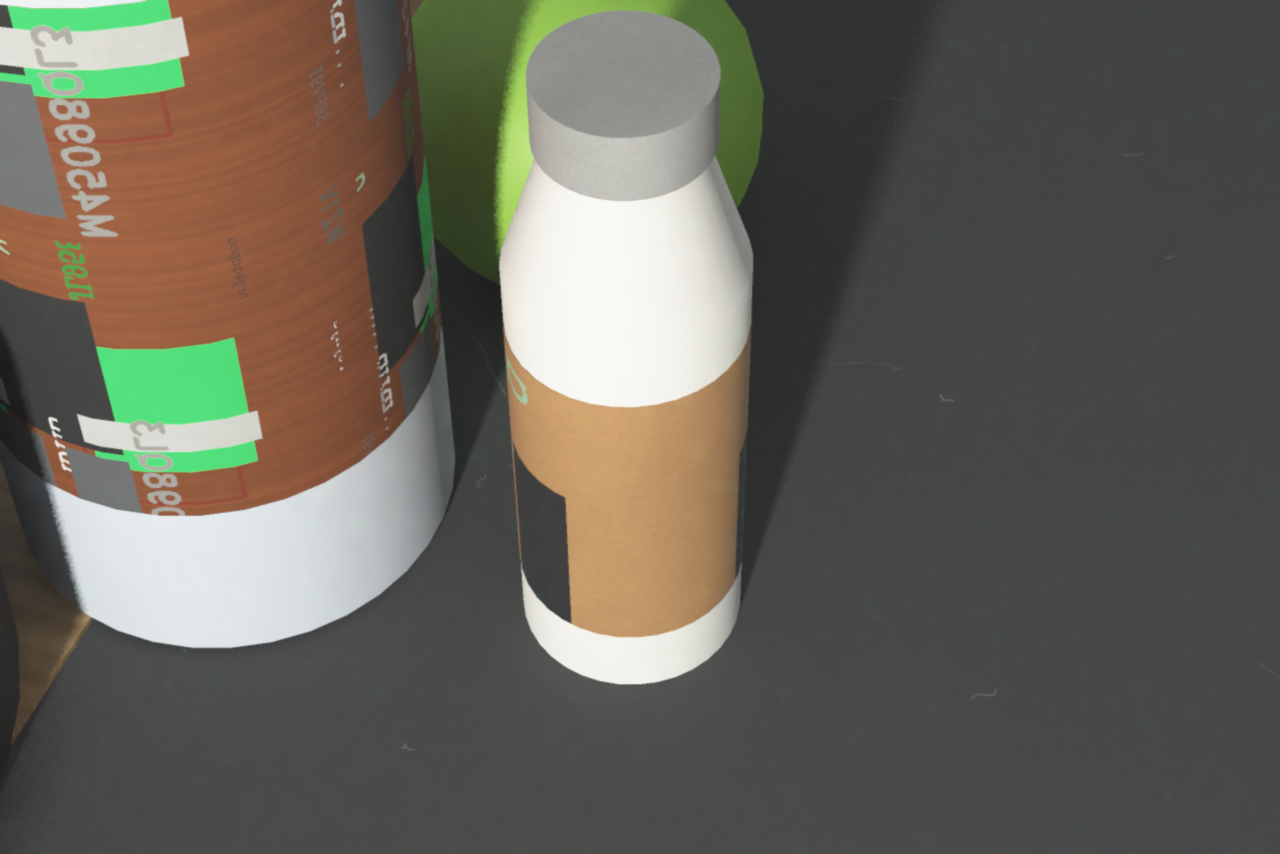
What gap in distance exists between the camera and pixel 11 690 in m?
0.447

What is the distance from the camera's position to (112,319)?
1.290 feet

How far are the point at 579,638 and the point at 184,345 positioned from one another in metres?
0.097

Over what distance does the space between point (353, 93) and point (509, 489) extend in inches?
4.94

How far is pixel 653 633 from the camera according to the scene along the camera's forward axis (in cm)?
44.5

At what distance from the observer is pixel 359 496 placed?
0.446 metres

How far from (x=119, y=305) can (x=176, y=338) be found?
0.038 ft

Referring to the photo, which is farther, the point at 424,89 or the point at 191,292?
the point at 424,89

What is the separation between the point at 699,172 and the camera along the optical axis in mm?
374

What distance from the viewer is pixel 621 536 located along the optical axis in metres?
0.423

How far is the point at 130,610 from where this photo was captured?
457 millimetres

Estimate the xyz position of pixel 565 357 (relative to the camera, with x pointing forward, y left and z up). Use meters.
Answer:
(0.392, 0.012, 0.011)

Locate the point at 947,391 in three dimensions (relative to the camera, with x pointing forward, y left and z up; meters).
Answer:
(0.505, -0.064, 0.007)

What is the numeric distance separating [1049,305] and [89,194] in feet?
0.751

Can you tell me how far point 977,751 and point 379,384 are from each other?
0.129m

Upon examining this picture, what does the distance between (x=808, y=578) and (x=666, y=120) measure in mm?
136

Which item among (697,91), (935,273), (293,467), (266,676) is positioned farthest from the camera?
(935,273)

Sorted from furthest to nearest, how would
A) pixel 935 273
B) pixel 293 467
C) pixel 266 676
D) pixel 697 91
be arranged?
1. pixel 935 273
2. pixel 266 676
3. pixel 293 467
4. pixel 697 91

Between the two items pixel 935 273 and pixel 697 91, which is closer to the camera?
pixel 697 91

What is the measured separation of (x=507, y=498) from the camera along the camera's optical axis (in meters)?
0.487

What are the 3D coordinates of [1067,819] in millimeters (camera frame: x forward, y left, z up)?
(436, -77, -71)

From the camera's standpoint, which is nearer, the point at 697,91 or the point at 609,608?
the point at 697,91

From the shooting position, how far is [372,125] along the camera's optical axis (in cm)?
39.3
